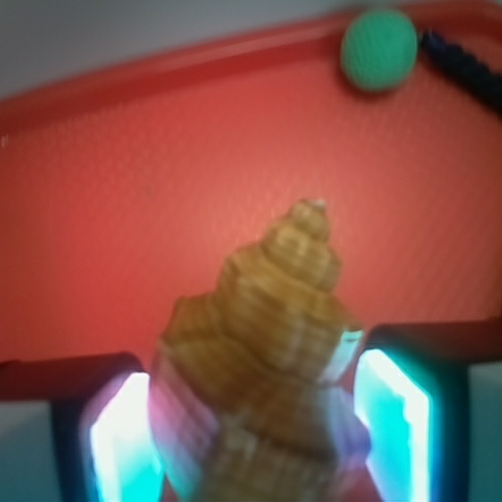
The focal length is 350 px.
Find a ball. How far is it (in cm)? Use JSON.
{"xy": [379, 50], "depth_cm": 17.1}
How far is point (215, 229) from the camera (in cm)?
20.2
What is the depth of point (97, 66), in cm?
20.4
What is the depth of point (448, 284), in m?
0.194
